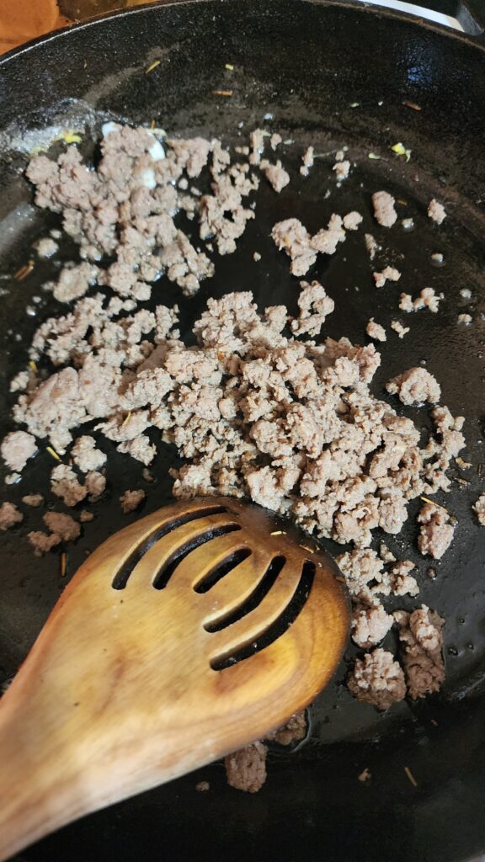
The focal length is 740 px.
Input: Ignore everything else; how wide is the ground meat seen at [421, 650] (centimetres)?
Output: 1
Input: How far is the ground meat seen at [421, 650] from me, looking through this camera (centimetres)?
Output: 21
